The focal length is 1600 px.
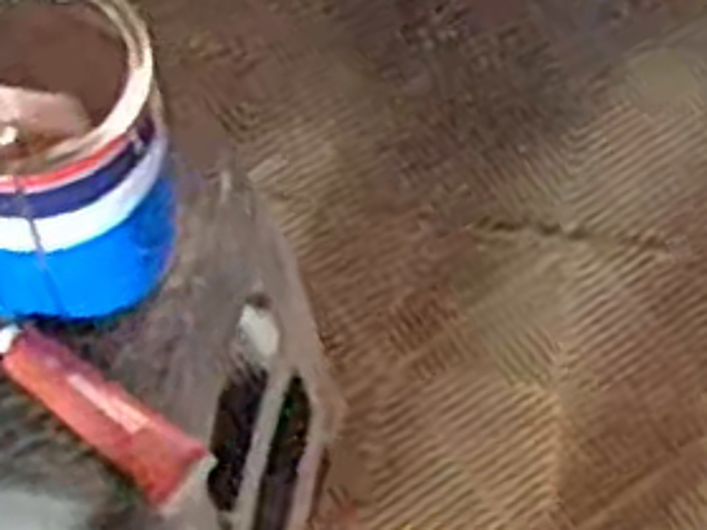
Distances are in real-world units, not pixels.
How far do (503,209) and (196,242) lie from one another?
2.829 ft

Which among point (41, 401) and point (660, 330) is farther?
point (660, 330)

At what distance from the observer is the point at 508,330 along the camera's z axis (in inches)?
74.11

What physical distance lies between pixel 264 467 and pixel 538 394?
405 mm

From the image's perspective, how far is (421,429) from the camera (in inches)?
70.84

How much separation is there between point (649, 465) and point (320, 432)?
0.400 m

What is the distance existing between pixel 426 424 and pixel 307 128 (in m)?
0.427

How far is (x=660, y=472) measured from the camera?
5.773 ft

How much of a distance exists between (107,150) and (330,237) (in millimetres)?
907

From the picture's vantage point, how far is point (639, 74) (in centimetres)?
208.8

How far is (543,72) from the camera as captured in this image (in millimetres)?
2091

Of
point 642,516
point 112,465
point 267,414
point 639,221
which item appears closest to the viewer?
point 112,465

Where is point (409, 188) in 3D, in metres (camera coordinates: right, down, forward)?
(0.069, -0.094, 1.975)

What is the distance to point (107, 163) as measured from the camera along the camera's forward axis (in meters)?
1.022

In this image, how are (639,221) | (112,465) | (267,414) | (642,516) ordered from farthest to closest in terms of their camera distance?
(639,221)
(642,516)
(267,414)
(112,465)

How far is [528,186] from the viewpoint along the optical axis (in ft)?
6.589

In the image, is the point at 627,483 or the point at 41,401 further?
the point at 627,483

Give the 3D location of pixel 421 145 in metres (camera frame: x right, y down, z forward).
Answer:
(0.086, -0.150, 2.017)

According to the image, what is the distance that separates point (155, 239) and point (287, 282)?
494mm

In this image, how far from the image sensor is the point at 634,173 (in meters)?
2.014

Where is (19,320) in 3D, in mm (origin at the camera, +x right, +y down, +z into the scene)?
(-235, 39, 1136)

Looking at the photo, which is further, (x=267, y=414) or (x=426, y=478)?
(x=426, y=478)

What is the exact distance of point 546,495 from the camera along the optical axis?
174.5 cm
